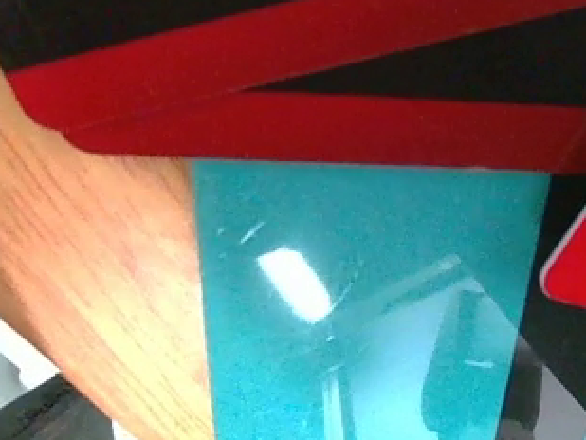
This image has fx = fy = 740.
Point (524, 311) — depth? 0.079 m
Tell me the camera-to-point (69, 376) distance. 0.084 m
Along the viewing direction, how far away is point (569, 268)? 0.070 m
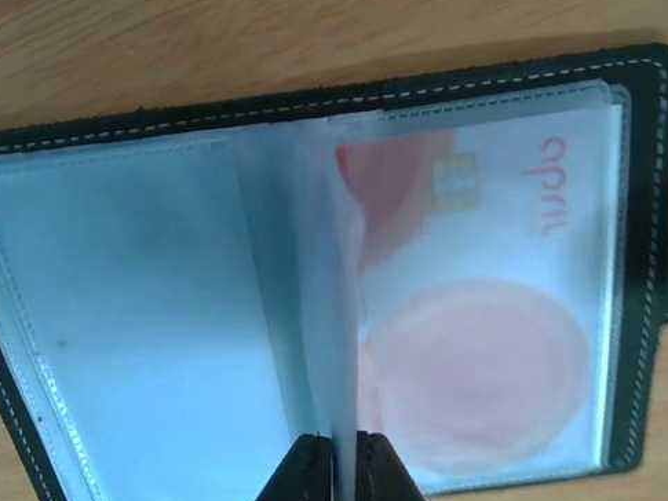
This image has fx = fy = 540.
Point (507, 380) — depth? 0.122 m
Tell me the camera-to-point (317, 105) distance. 0.108 m
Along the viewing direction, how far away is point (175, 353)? 0.120 m
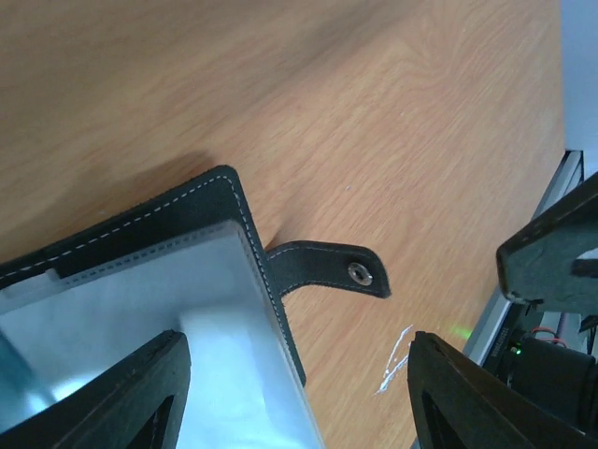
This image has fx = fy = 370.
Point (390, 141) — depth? 0.192 m
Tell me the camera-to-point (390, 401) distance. 0.226 m
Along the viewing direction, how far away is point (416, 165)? 0.212 m
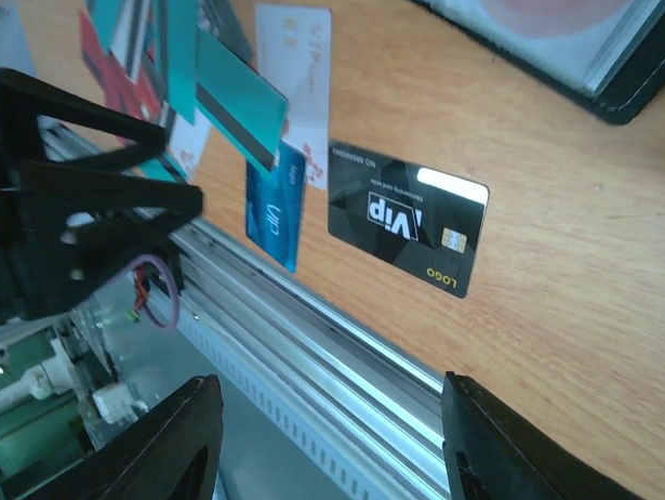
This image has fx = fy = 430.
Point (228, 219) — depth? 0.314 m
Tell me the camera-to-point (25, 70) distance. 0.580 m
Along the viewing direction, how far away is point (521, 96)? 0.141 m
